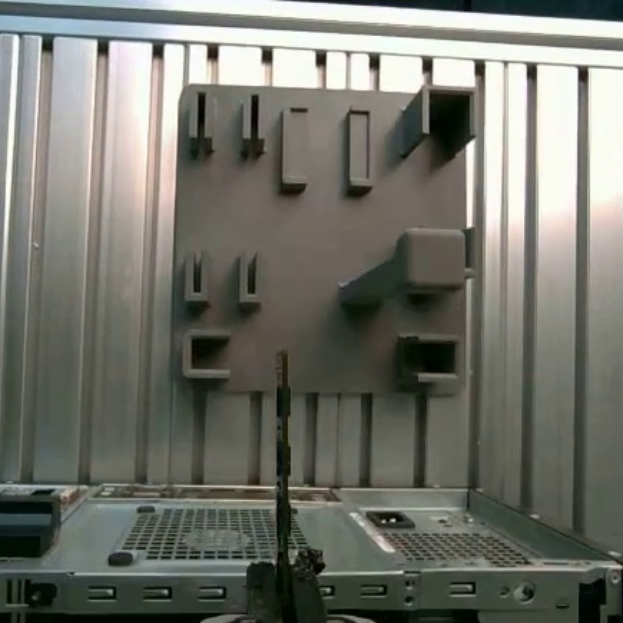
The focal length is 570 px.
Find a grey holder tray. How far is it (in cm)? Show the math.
Location: (321, 249)
Edge pixels: (320, 392), (326, 92)
Apparent size = √((326 − 320)² + (392 − 92)²) = 300 px
True size ≈ 21.3 cm
Distance = focal length × true size / apparent size = 570 × 21.3 / 300 = 40.5 cm
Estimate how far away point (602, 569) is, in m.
0.243
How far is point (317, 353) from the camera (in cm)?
39.9
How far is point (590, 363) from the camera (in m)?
0.414
